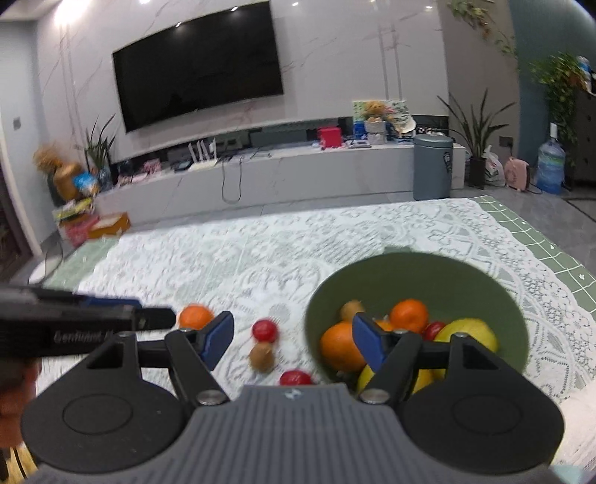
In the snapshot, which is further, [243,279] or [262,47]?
[262,47]

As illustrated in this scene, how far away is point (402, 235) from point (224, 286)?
319mm

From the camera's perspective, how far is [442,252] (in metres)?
0.412

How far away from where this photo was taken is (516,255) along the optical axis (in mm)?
370

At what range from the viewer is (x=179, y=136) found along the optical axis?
5.995 ft

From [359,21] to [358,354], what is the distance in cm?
204.7

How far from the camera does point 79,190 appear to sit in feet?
5.957

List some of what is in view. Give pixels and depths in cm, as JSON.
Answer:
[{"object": "brown kiwi", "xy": [263, 356], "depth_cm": 27.1}]

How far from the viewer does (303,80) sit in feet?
5.342

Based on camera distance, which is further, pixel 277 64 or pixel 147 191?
pixel 147 191

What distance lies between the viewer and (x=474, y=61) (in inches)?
55.49

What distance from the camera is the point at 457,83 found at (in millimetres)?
1530

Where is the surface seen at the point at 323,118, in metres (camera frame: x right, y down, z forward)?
(0.207, -0.912, 1.768)

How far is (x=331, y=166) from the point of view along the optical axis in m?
1.690

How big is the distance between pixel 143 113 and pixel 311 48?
1274 millimetres

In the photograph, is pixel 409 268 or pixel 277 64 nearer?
pixel 409 268

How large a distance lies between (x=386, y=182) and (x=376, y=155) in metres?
0.195

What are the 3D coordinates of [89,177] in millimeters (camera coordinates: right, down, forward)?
(-1730, -625, 1849)
